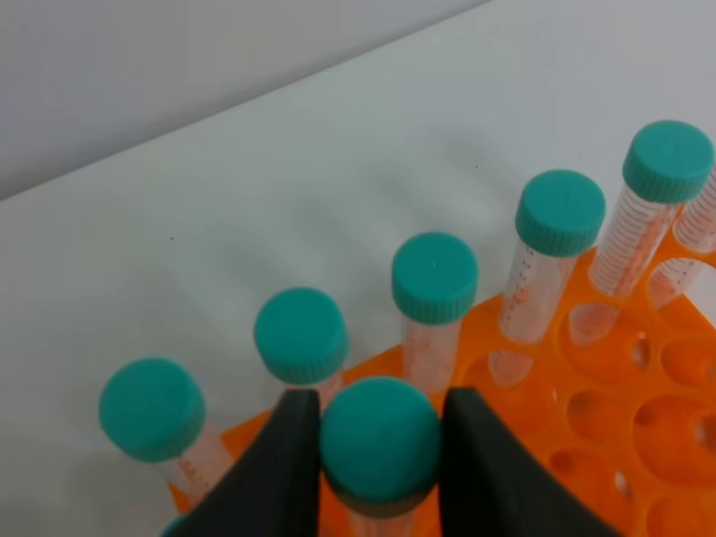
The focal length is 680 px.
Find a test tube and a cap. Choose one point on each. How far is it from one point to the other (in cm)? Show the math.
Test tube: pixel (152, 408), depth ≈ 13.5 cm
Cap: pixel (436, 271), depth ≈ 14.9 cm
Offset across the image ≈ 6.4 cm
Depth offset = 14.9 - 13.5 = 1.4 cm
Total distance = √(offset across the image² + depth offset²) = √(6.4² + 1.4²) = 6.6 cm
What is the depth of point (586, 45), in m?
0.375
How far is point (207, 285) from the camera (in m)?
0.292
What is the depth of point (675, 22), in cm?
38.6
